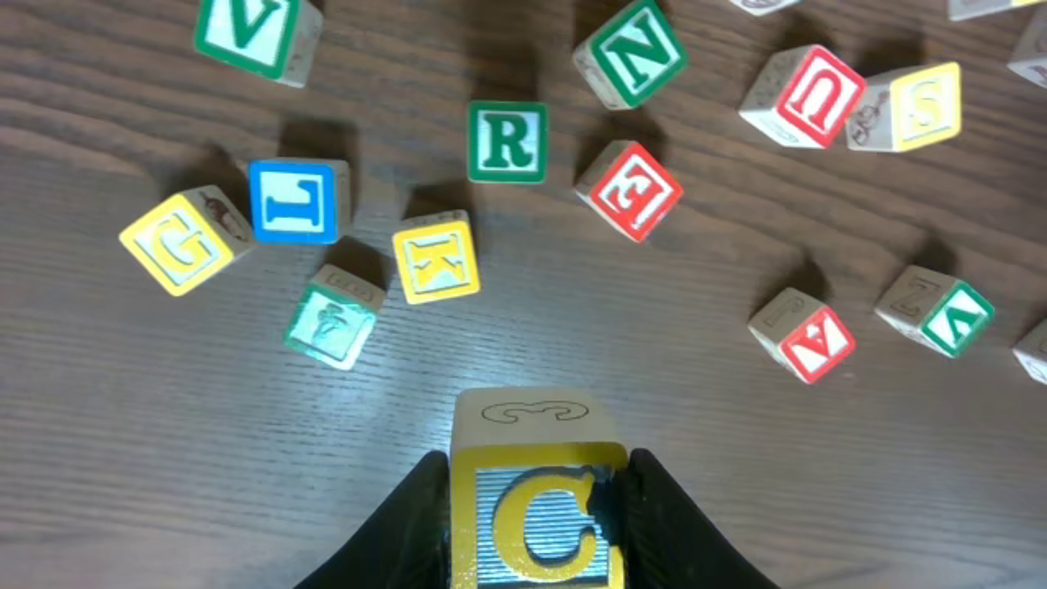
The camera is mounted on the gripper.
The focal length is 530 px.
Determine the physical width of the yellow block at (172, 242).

3.0 centimetres

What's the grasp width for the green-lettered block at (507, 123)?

Somewhere near 3.0 centimetres.

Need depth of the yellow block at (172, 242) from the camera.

I'd say 19.7 centimetres.

